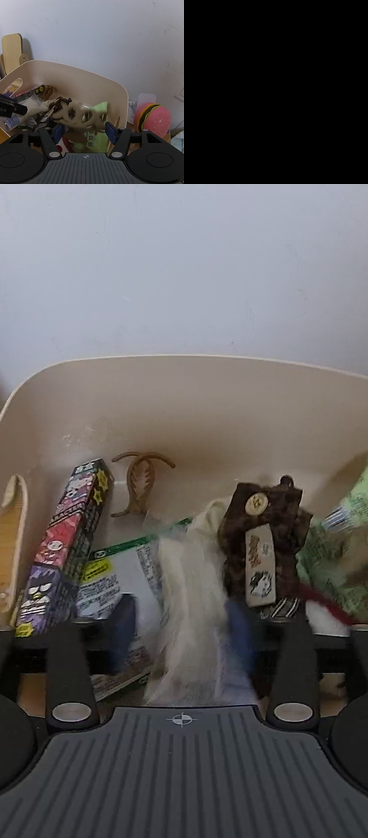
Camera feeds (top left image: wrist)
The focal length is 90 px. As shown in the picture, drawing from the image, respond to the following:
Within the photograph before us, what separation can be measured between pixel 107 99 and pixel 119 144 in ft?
0.46

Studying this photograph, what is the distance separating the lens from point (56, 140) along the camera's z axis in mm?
79

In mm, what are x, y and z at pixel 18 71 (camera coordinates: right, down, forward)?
(-194, -56, 165)

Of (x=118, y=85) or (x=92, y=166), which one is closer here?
(x=92, y=166)

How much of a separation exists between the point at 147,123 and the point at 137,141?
0.374ft

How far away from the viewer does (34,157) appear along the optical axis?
1.50 inches

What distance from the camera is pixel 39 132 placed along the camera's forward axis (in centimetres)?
7.4

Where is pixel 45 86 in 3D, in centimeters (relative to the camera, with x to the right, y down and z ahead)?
(-13.4, -1.8, 22.8)

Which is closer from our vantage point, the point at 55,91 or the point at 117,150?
the point at 117,150

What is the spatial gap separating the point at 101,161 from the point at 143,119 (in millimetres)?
176

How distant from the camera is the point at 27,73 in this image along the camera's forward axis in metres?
0.19

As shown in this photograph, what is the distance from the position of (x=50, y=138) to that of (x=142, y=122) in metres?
0.20

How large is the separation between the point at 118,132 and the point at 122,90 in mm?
102

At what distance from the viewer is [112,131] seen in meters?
0.10

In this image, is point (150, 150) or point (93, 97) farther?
point (93, 97)

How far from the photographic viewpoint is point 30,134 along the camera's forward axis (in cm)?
6.7

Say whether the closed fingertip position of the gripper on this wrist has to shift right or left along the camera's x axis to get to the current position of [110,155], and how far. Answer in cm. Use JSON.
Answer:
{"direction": "right", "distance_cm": 2.1}

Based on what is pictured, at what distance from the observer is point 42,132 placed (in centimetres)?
7.2

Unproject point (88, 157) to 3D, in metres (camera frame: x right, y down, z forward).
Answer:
(-0.001, 0.046, 0.048)

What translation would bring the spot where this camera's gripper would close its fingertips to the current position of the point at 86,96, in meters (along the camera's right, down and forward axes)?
(-0.007, -0.029, 0.093)

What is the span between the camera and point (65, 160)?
4.4cm

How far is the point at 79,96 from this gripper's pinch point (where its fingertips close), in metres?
0.11

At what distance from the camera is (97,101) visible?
0.710 feet

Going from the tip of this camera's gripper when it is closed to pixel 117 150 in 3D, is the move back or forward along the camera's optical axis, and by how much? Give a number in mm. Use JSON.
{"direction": "back", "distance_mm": 73}

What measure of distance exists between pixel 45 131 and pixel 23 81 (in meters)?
0.20
